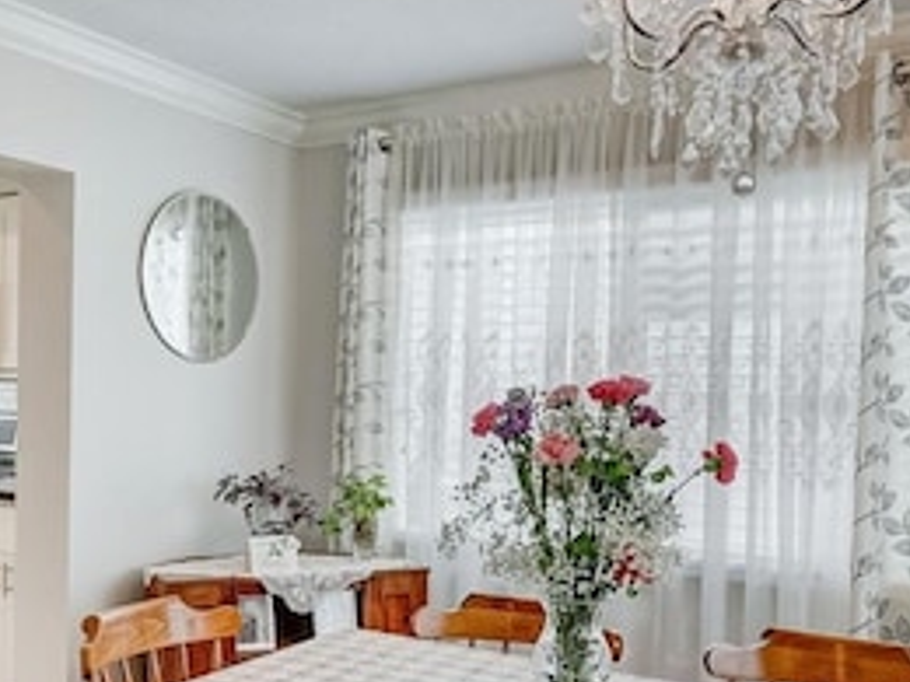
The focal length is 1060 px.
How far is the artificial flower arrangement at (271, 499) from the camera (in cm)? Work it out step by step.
Edge pixels: (215, 499), (316, 499)
Actual size ≈ 37.7 cm
Apparent size = 316 - 215 = 101 px
Depth = focal length · actual size / apparent size = 1060 · 37.7 / 101 = 395.7 cm
